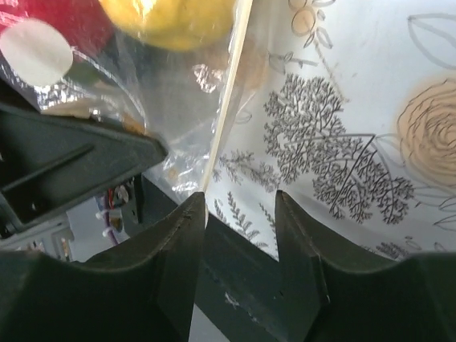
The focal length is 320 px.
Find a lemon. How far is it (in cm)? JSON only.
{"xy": [175, 6], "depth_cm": 11.7}
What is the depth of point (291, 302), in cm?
10.2
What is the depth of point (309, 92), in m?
0.149
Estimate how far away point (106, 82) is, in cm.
14.8
